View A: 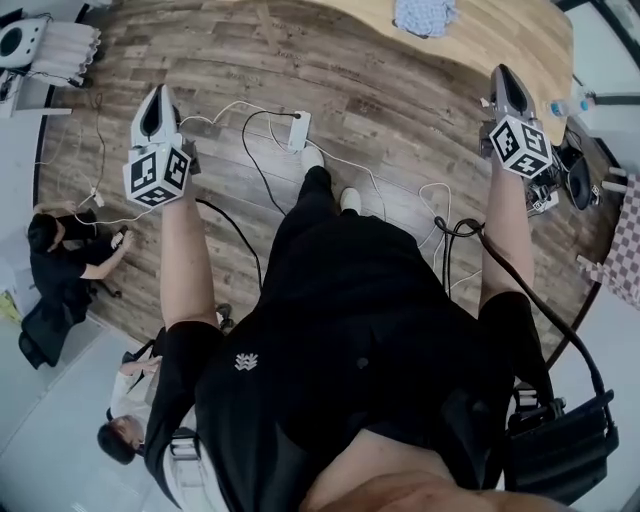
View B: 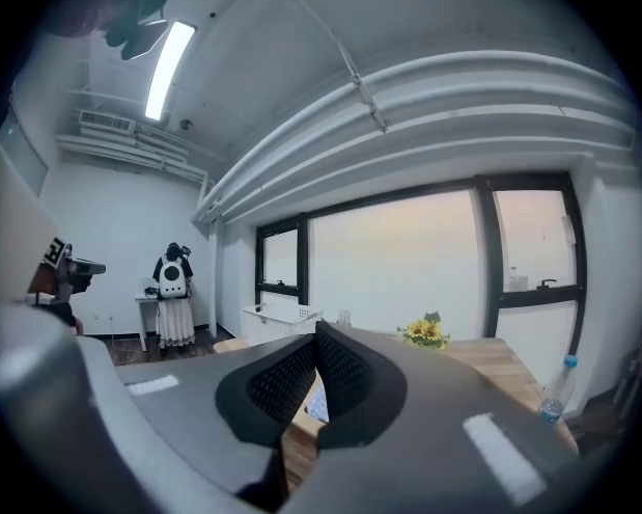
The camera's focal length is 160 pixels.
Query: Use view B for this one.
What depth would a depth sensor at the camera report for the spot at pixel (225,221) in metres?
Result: About 2.41 metres
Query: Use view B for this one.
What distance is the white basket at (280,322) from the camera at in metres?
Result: About 0.60 metres
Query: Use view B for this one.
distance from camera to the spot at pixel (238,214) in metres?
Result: About 2.18 metres
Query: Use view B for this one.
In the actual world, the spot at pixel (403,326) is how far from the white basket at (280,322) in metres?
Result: About 1.05 metres
